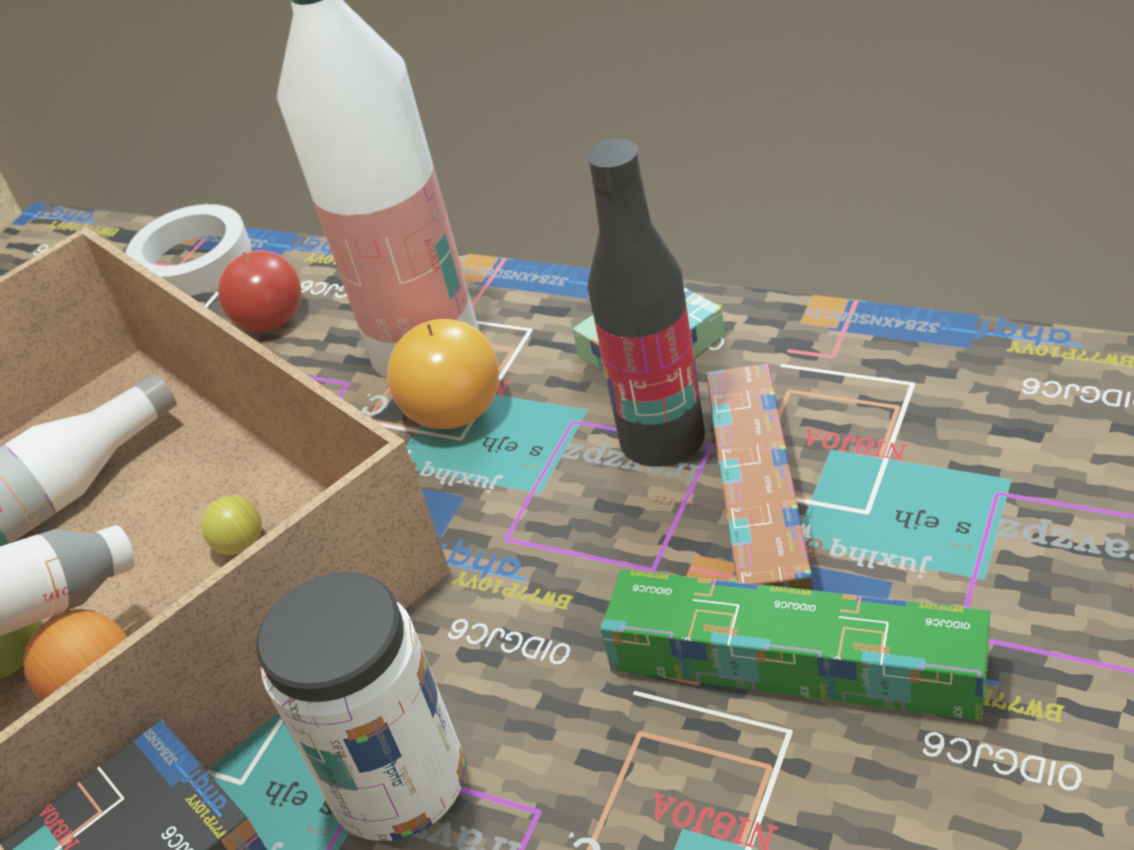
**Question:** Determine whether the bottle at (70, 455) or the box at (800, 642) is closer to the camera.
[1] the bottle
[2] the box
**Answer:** 2

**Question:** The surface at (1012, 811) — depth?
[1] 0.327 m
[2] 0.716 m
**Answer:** 2

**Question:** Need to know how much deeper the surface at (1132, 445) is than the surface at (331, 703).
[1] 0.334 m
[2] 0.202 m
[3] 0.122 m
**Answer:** 2

